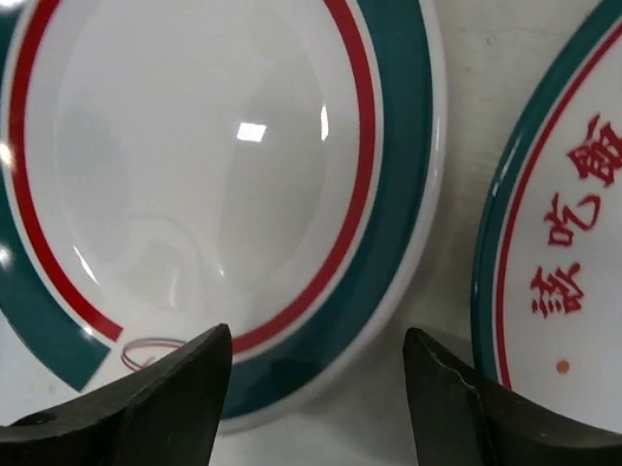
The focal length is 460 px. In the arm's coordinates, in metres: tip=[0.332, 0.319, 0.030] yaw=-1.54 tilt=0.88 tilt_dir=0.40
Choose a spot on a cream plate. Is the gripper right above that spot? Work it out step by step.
Cream plate: pixel (185, 166)
Where the gripper would land: (320, 339)
Offset right in the picture ≈ -0.055 m
Offset up in the picture ≈ 0.060 m
Picture right, in the arm's axes = (cos(yaw), sin(yaw)) = (cos(-1.54), sin(-1.54)) = (0.031, -1.000)
Picture up, in the arm's axes = (-sin(yaw), cos(yaw)) = (1.000, 0.031)
Move = offset right × picture right + offset up × picture up = -0.055 × (0.031, -1.000) + 0.060 × (1.000, 0.031) = (0.058, 0.057) m
Goal = tip + move = (0.332, 0.319) + (0.058, 0.057) = (0.390, 0.376) m
Length of the move = √(0.058² + 0.057²) = 0.081 m
Lined up (within 0.02 m)? 0.081 ≥ 0.02, so no
